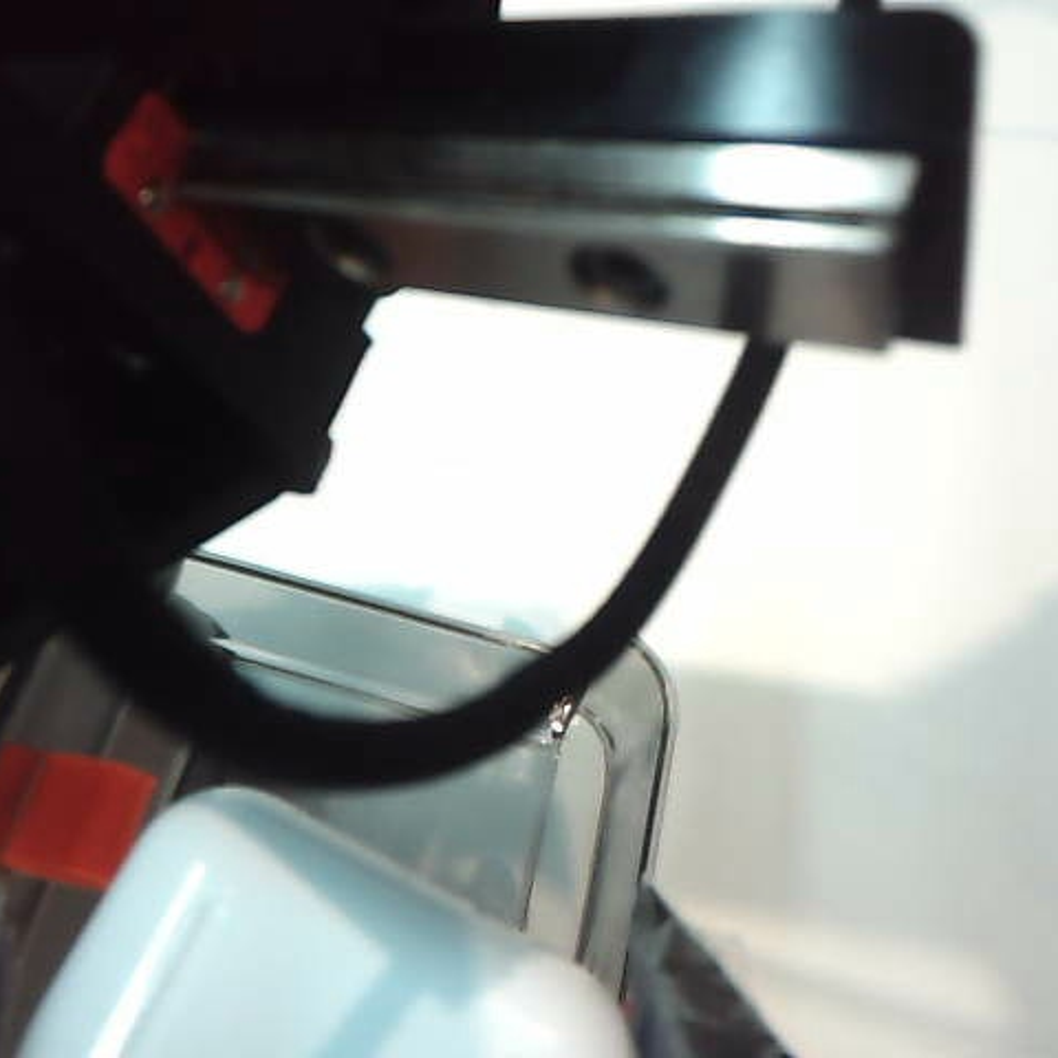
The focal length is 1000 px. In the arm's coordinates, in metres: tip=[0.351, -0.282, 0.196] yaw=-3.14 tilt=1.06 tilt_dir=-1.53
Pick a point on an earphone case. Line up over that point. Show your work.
Earphone case: at (322, 959)
Going straight down, the gripper lands at: (334, 951)
Offset right in the picture ≈ -0.001 m
Offset up in the picture ≈ -0.001 m
Picture right, in the arm's axes = (cos(yaw), sin(yaw)) = (cos(-3.14), sin(-3.14)) = (-1.000, -0.002)
Picture up, in the arm's axes = (-sin(yaw), cos(yaw)) = (0.002, -1.000)
Move = offset right × picture right + offset up × picture up = -0.001 × (-1.000, -0.002) + (-0.001) × (0.002, -1.000) = (0.001, 0.001) m
New position = tip + move = (0.351, -0.282) + (0.001, 0.001) = (0.352, -0.281) m
Distance to move = √(0.001² + 0.001²) = 0.001 m
Already lined up (within 0.02 m)? 0.001 < 0.02, so yes
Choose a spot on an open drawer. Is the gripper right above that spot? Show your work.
Open drawer: at (585, 752)
Going straight down, the gripper lands at: (334, 951)
Offset right in the picture ≈ 0.045 m
Offset up in the picture ≈ 0.073 m
Picture right, in the arm's axes = (cos(yaw), sin(yaw)) = (cos(-3.14), sin(-3.14)) = (-1.000, -0.002)
Picture up, in the arm's axes = (-sin(yaw), cos(yaw)) = (0.002, -1.000)
Move = offset right × picture right + offset up × picture up = 0.045 × (-1.000, -0.002) + 0.073 × (0.002, -1.000) = (-0.045, -0.073) m
New position = tip + move = (0.351, -0.282) + (-0.045, -0.073) = (0.306, -0.355) m
Distance to move = √((-0.045)² + (-0.073)²) = 0.086 m
Lined up (within 0.02 m)? 0.086 ≥ 0.02, so no
